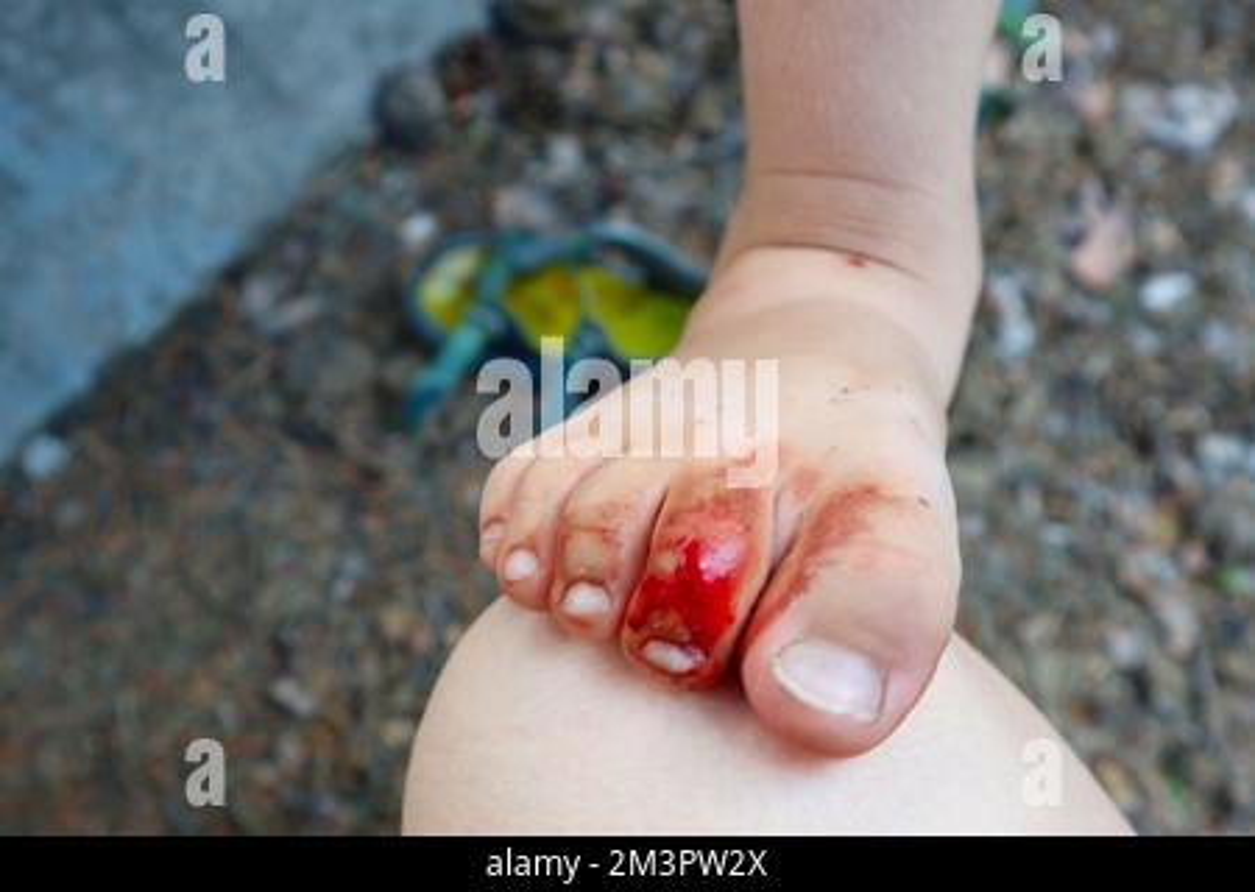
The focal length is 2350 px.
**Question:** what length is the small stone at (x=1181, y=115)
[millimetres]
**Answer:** 40 mm

